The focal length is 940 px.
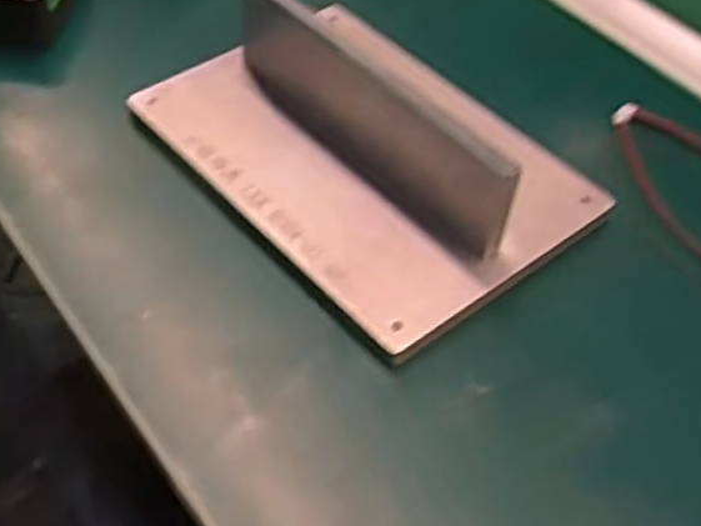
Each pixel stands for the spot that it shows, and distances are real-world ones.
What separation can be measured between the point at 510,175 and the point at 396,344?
81 mm

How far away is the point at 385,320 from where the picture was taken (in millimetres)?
386

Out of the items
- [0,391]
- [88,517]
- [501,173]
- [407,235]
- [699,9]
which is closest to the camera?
[501,173]

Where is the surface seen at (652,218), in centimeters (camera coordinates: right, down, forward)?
(13.9, -2.1, 44.6)

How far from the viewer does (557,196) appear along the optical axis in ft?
1.442

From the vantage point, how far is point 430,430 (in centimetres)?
43.9

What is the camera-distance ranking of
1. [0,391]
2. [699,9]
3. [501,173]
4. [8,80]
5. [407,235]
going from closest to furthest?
[501,173], [407,235], [8,80], [0,391], [699,9]

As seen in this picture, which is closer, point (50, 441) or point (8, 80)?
point (8, 80)

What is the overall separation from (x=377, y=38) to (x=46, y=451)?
32.9cm

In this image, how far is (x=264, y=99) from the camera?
18.66 inches

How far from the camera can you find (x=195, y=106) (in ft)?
1.526

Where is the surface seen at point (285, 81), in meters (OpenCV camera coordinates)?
(-0.032, -0.090, 0.463)

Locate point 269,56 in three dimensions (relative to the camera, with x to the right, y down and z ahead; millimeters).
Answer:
(-41, -103, 465)

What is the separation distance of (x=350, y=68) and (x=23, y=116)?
7.89 inches

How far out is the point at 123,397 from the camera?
0.366m

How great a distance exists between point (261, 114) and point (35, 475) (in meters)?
0.279

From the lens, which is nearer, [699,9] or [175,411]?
[175,411]

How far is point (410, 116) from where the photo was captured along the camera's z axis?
0.414 metres

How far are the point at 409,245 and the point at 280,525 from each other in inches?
6.67

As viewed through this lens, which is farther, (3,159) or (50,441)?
(50,441)

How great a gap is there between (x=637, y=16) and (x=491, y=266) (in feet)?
0.768

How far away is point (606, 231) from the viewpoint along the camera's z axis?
443mm

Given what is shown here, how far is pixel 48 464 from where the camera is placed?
0.583 meters
